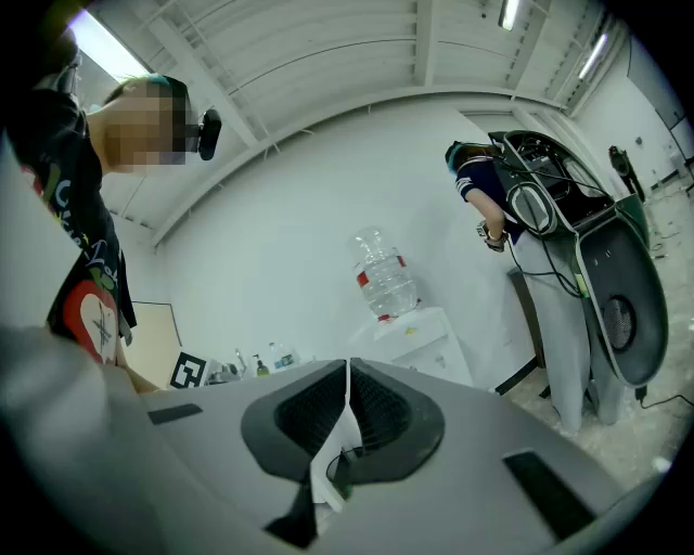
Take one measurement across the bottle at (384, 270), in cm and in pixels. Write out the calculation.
Real size ~ 23.6 cm
Opposite edges: (358, 283), (404, 261)
Apparent size = sqrt((404 - 358)**2 + (283 - 261)**2) = 51 px
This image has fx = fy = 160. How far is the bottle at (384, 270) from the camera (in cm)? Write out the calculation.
Distance = focal length * real size / apparent size = 160 * 23.6 / 51 = 74.0 cm
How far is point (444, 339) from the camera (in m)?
0.576
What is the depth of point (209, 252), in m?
1.276
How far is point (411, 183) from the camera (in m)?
1.052
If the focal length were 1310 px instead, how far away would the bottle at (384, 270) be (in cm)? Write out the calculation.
Distance = focal length * real size / apparent size = 1310 * 23.6 / 51 = 606.2 cm
